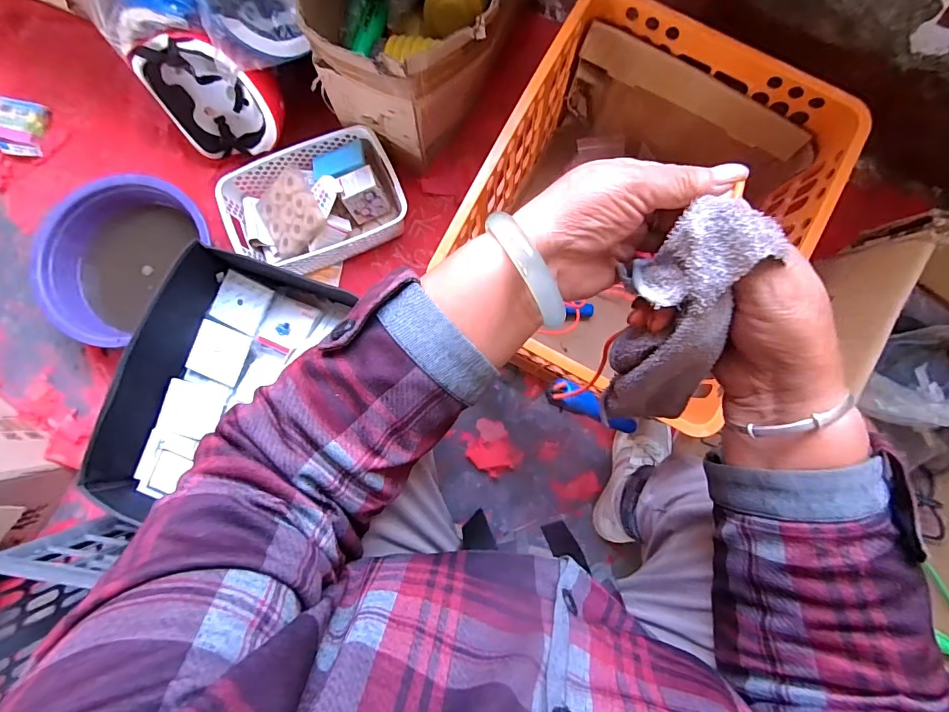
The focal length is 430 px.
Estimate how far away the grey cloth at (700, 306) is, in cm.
26.6
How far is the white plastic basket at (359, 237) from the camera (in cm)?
76.7
